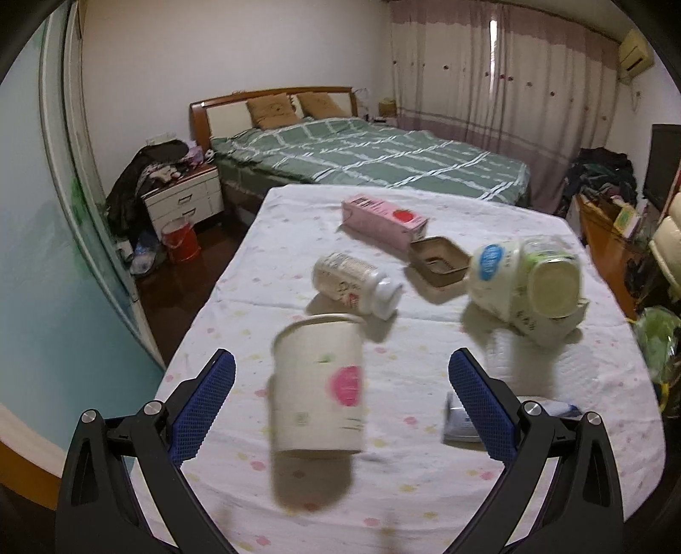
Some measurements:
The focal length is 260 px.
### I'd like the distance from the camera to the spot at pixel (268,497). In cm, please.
13.1 cm.

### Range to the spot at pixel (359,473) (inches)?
5.8 in.

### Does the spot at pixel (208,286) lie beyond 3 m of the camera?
No.

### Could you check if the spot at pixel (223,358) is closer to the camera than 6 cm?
No.

